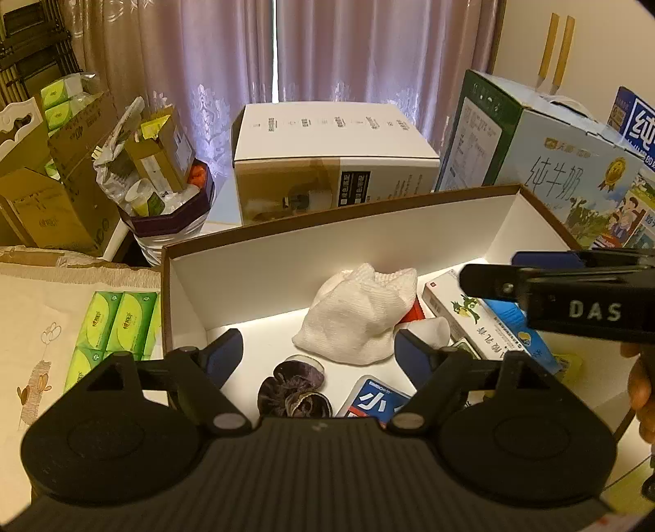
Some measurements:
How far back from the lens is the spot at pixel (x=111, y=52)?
about 88.5 centimeters
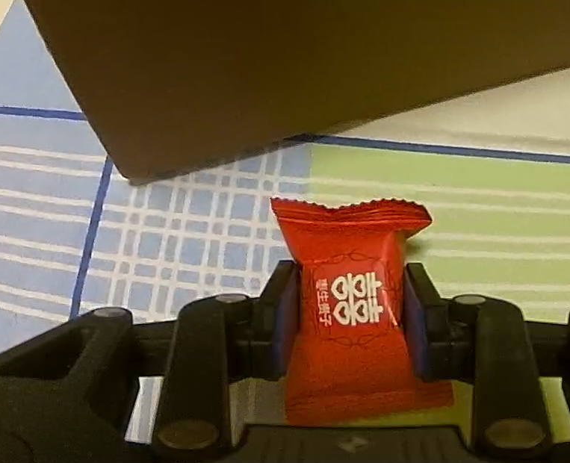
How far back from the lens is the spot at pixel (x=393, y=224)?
about 14.9 centimeters
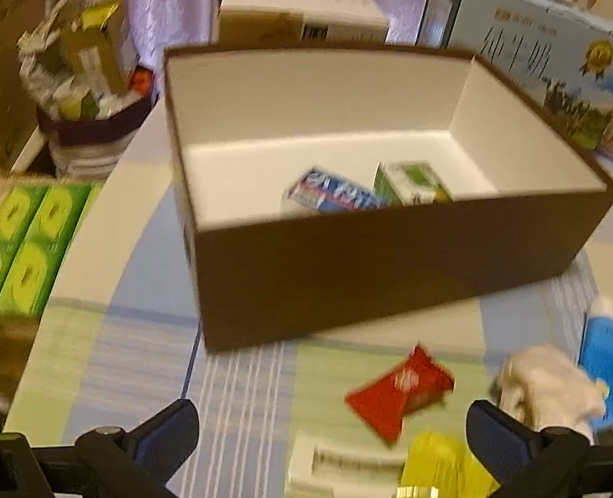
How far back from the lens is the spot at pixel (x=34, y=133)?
about 103.4 centimeters
